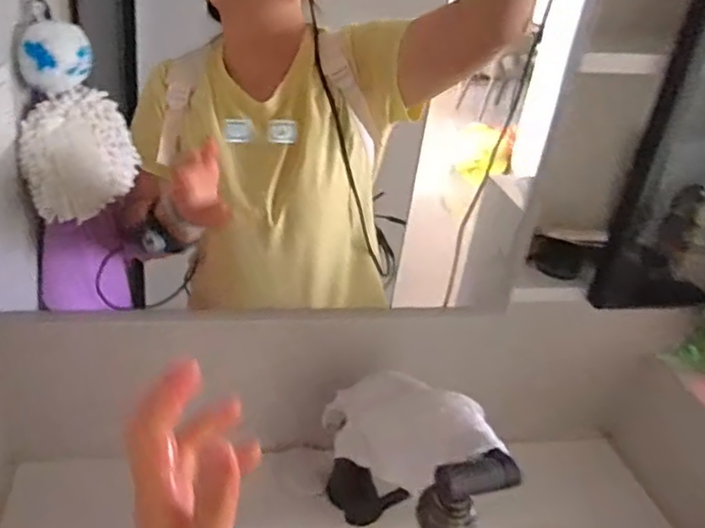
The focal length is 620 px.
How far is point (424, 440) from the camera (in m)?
0.587
